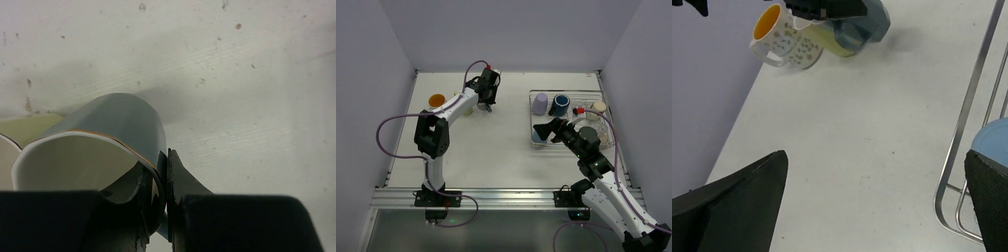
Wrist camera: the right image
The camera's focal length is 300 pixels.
[request] Advance the TCP 20cm along its approach direction: would it remain short of the dish rack near (986, 102)?
[reply] no
[request] Where's the dish rack near (986, 102) relative to the claw, left or right?
[reply] Right, that's it.
[request] Is the separation between the grey cup near (868, 17) and the tool tip below 50cm?
[reply] yes
